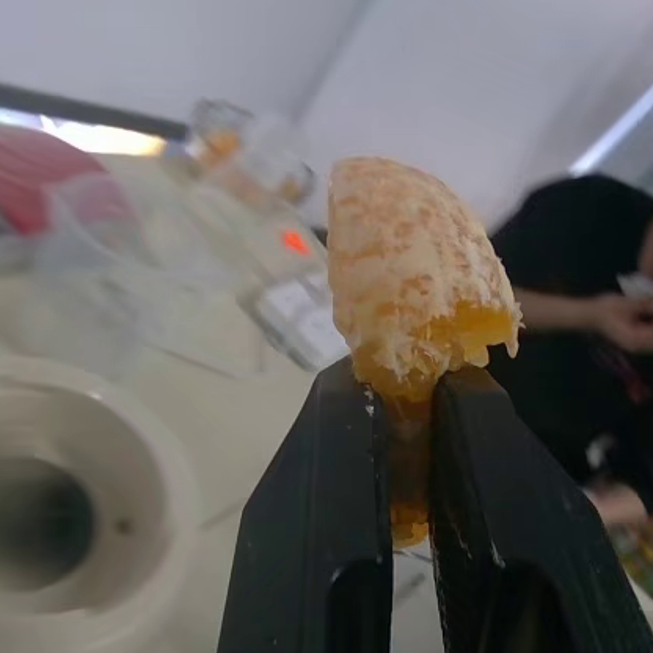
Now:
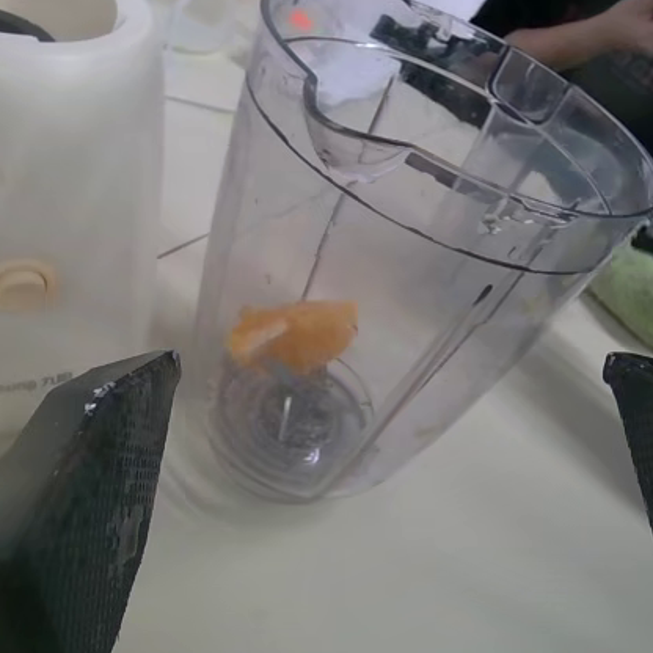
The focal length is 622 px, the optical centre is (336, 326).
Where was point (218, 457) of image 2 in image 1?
out of view
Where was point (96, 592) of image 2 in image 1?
on the gripper
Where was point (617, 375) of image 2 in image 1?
on the gripper
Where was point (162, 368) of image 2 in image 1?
on the gripper
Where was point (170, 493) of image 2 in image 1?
out of view
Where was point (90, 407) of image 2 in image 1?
on the gripper
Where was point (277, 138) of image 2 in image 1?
out of view
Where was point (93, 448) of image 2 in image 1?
on the gripper
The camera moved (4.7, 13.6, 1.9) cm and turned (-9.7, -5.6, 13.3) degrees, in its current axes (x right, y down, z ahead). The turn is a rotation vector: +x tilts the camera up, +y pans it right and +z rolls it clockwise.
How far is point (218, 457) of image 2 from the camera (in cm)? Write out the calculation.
In image 1: out of view, so can't triangulate
Depth ~ 26.2 cm
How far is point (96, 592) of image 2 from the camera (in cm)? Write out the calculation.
In image 1: it moves with the camera, so can't triangulate
Depth ~ 6.8 cm
